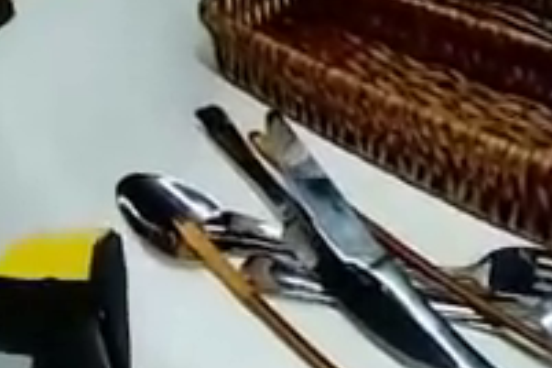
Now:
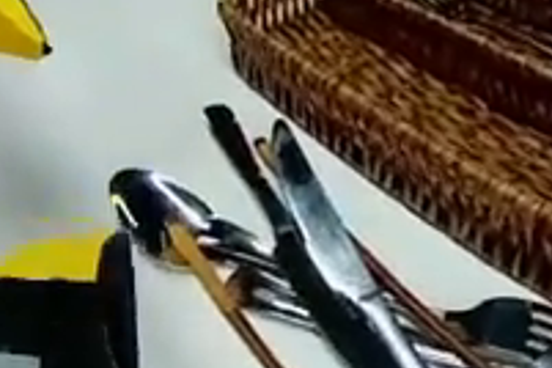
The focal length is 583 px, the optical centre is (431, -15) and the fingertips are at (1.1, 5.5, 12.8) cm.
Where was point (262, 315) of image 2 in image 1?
[280, 296]
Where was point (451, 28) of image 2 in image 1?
[425, 7]
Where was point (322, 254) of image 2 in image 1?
[330, 230]
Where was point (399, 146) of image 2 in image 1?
[389, 123]
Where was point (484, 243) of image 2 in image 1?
[481, 201]
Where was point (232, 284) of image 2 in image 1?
[246, 270]
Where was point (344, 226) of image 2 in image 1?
[347, 202]
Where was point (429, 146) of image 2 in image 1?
[419, 114]
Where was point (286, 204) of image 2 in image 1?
[288, 188]
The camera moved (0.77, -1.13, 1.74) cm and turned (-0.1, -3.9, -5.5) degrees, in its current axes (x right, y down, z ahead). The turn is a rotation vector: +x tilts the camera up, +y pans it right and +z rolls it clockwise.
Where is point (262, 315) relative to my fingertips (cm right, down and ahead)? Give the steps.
In image 1: (280, 296)
Lens distortion: too large to triangulate
Depth by eye ≈ 21.3 cm
Right of the camera ≈ -7.3 cm
Down from the camera ≈ 14.2 cm
From the fingertips = (right, down, depth) - fingertips = (-7.3, 14.2, 21.3) - (1.1, 5.5, 12.8) = (-8.4, 8.7, 8.5) cm
Between the fingers? no
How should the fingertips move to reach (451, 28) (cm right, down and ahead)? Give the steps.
In image 1: (425, 7)
Lens distortion: small
Without the rotation = (425, 7) rotated by (0.1, 3.9, 5.5) degrees = (463, 7)
Shift in y = 7 - 28 = -21 px
Pixels from centre = 7 - (-15) = 22 px
Depth = (focal length · move down - pixels from centre · move ahead) / shift = (583 · (-1.13) - 22 · 1.74) / (-21) = (-658.79 - 38.28) / (-21) = -697.07 / (-21) = 33.2 cm
Right of the camera = (x - centre x) · depth / focal length = (451 - 431) · 33.2 / 583 = 1.1 cm
Down from the camera = (y - centre y) · depth / focal length = (28 - (-15)) · 33.2 / 583 = 2.4 cm
From the fingertips = (right, down, depth) - fingertips = (1.1, 2.4, 33.2) - (1.1, 5.5, 12.8) = (0.0, -3.1, 20.4) cm
Between the fingers? no
